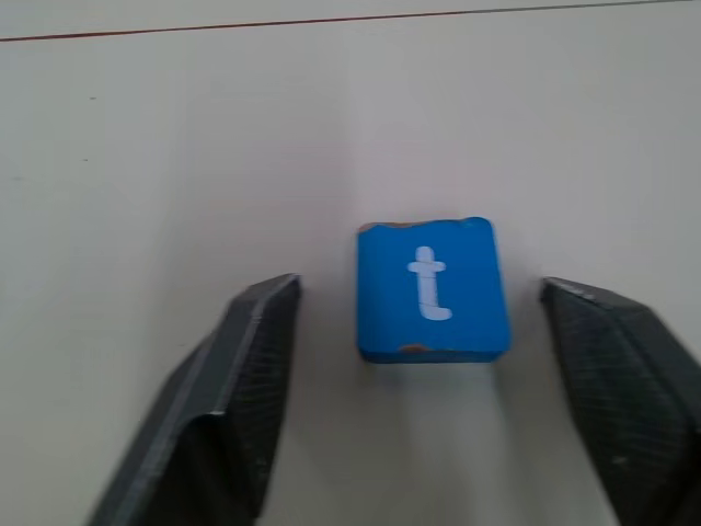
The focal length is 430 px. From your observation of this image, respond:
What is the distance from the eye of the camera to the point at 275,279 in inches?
3.74

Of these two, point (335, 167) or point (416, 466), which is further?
point (335, 167)

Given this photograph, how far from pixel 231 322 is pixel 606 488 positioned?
0.068 m

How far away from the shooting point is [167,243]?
0.113m

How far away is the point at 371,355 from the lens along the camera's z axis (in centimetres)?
9.0

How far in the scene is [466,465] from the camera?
8.8cm

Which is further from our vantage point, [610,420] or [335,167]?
[335,167]

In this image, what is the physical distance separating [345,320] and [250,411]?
4.2 cm

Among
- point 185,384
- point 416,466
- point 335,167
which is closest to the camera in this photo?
point 185,384

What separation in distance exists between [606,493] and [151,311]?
3.95 inches

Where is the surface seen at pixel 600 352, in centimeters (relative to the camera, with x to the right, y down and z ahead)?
(4.4, 1.5, 7.3)

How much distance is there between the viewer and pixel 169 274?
0.358 ft

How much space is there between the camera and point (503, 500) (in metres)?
0.085

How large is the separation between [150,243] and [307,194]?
1.70 inches

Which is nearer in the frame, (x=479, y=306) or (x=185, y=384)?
(x=185, y=384)

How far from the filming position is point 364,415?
0.093m

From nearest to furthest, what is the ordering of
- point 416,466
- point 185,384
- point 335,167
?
1. point 185,384
2. point 416,466
3. point 335,167

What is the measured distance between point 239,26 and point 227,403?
0.444 ft

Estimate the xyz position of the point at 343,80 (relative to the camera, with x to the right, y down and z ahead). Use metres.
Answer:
(-0.001, -0.057, 0.136)

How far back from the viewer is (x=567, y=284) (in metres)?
0.085

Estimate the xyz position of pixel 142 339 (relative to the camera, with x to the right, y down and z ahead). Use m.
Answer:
(-0.048, 0.018, 0.102)

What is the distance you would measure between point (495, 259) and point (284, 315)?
48mm

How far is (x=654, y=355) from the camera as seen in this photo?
0.208ft
